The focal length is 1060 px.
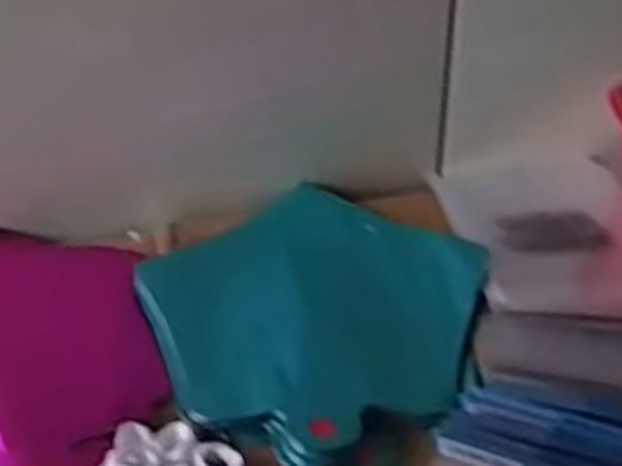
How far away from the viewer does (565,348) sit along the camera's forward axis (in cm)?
70.6

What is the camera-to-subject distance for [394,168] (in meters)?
0.92

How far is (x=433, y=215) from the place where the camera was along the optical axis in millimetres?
861

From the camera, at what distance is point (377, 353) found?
2.358 feet

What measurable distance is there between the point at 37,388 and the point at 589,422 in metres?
0.35

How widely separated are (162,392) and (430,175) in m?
0.34

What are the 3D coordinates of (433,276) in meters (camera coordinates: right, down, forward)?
(0.087, 0.031, 0.781)

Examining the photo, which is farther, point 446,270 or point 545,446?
point 446,270

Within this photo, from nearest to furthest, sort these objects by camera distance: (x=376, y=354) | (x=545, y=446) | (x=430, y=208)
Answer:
(x=545, y=446), (x=376, y=354), (x=430, y=208)

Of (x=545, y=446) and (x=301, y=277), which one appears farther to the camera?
(x=301, y=277)

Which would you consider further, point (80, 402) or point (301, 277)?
point (301, 277)

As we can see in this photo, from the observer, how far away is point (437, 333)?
738 mm

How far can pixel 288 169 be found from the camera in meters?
0.89

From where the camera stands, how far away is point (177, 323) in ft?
2.43

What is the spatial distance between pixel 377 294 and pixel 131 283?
0.584ft

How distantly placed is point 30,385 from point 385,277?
0.867 ft

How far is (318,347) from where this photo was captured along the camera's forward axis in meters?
0.72

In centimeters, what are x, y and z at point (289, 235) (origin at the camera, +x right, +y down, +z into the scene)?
(-1.7, 0.2, 82.0)

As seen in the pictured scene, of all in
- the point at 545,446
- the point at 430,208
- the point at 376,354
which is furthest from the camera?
the point at 430,208

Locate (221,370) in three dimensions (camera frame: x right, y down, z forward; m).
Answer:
(-0.060, 0.091, 0.704)

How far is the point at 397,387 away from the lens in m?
0.69

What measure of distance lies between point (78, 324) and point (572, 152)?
1.495ft

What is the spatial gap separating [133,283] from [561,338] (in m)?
0.30
